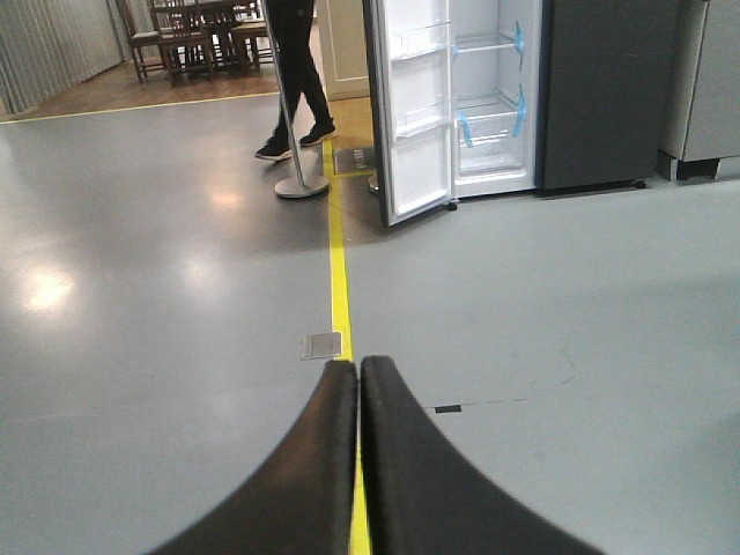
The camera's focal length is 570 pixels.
<question>depth of the spot at (79, 246)
Reply in plain English.</question>
<answer>The spot at (79, 246) lies at roughly 251 cm from the camera.</answer>
<question>depth of the spot at (537, 185)
Reply in plain English.</question>
<answer>The spot at (537, 185) lies at roughly 242 cm from the camera.</answer>
<question>depth of the spot at (46, 510)
Reply in plain English.</question>
<answer>The spot at (46, 510) lies at roughly 123 cm from the camera.</answer>
<question>depth of the spot at (672, 221)
Reply in plain English.</question>
<answer>The spot at (672, 221) lies at roughly 207 cm from the camera.</answer>
<question>depth of the spot at (345, 237)
Reply in plain English.</question>
<answer>The spot at (345, 237) lies at roughly 227 cm from the camera.</answer>
<question>depth of the spot at (638, 140)
Reply in plain English.</question>
<answer>The spot at (638, 140) lies at roughly 230 cm from the camera.</answer>
<question>How far does the spot at (638, 140) sit from the spot at (471, 263)? Reply in plain English.</question>
<answer>The 3D distance between the spot at (471, 263) and the spot at (638, 140) comes to 94 cm.</answer>
<question>What's the range from the camera to the spot at (471, 263)? Reply in plain English.</question>
<answer>The spot at (471, 263) sits 197 cm from the camera.</answer>
